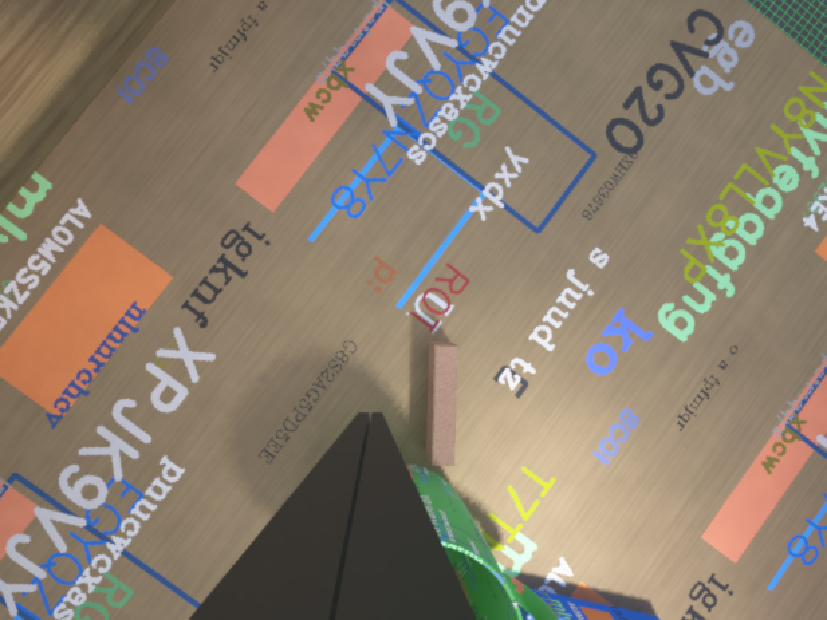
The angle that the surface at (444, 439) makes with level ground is 0 deg.
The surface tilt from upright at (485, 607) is 2 deg.
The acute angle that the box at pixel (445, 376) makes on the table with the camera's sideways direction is 88 deg.
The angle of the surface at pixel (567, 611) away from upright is 0 deg.
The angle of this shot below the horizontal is 85 deg.
